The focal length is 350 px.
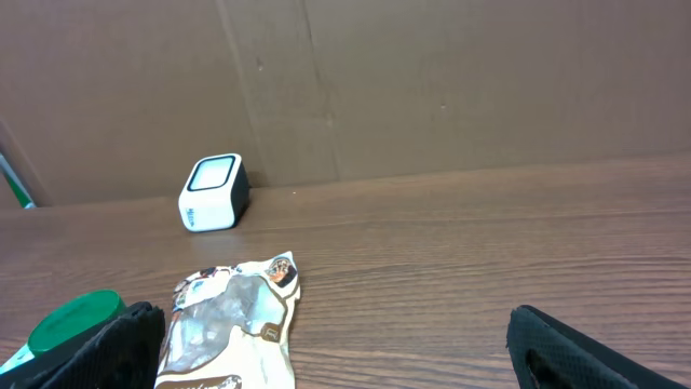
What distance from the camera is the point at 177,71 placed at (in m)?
0.635

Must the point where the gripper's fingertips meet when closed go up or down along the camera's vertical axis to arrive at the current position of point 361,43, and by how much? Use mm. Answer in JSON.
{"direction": "up", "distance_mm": 269}

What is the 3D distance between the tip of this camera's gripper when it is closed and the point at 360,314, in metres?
0.266

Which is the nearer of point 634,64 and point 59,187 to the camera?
point 634,64

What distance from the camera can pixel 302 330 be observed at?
1.120 ft

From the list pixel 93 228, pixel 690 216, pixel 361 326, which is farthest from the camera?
pixel 93 228

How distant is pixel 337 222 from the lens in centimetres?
52.0

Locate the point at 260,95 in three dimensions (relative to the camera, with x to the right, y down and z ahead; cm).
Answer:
(-14.5, -17.3, 62.1)

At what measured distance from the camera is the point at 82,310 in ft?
0.961

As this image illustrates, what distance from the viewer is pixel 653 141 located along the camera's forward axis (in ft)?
1.733

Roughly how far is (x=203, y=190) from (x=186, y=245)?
0.089 metres

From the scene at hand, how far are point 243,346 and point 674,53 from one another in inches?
25.53

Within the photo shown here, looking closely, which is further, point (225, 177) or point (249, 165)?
point (249, 165)

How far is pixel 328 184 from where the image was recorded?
2.156 feet

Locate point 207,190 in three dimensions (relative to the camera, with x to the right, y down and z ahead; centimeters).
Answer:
(-21.4, -0.4, 55.6)

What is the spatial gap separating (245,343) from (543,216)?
0.378 metres

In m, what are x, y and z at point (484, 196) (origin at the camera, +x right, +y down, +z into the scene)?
(0.207, 0.004, 0.512)

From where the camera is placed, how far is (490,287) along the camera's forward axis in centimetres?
34.8

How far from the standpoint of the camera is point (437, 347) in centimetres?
29.7

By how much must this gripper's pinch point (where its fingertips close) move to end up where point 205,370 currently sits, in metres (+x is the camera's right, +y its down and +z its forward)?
(-0.114, 0.112, 0.195)

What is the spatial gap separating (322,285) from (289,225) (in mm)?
163

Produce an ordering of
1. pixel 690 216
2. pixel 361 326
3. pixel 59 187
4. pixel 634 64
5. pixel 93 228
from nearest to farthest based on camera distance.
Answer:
pixel 361 326 → pixel 690 216 → pixel 634 64 → pixel 93 228 → pixel 59 187

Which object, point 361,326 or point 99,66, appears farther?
point 99,66

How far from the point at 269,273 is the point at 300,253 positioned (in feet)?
0.265

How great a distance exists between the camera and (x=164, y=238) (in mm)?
574

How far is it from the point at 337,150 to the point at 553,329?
57.6 cm

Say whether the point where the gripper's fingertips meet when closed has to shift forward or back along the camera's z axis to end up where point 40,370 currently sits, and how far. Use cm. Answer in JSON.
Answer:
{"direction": "back", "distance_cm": 3.6}
